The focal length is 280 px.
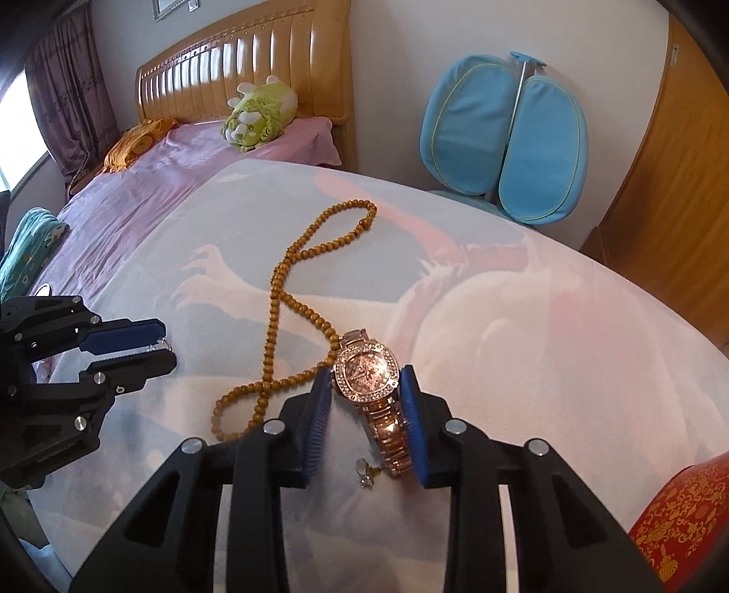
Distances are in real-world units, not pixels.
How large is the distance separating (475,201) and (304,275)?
0.68 meters

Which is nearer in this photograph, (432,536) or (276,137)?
(432,536)

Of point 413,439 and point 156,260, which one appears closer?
point 413,439

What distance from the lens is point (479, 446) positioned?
0.07 m

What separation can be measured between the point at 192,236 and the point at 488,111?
26.42 inches

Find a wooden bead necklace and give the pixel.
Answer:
(292, 315)

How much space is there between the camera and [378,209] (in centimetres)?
21.1

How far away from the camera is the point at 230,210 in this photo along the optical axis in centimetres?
22.2

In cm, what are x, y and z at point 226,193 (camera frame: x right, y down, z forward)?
(-14.2, -11.1, 24.0)

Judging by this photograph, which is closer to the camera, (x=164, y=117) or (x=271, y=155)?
(x=271, y=155)

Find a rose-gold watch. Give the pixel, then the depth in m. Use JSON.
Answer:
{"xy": [367, 374], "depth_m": 0.122}

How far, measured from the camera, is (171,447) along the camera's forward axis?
0.11 m

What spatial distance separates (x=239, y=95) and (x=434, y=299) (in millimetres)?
1052

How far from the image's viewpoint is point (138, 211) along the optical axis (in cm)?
66.9

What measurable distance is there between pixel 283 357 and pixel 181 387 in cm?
7.0

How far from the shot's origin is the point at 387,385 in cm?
11.8

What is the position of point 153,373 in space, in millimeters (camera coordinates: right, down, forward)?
(-118, 39, 116)

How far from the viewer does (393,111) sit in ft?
2.89

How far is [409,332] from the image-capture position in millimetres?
153
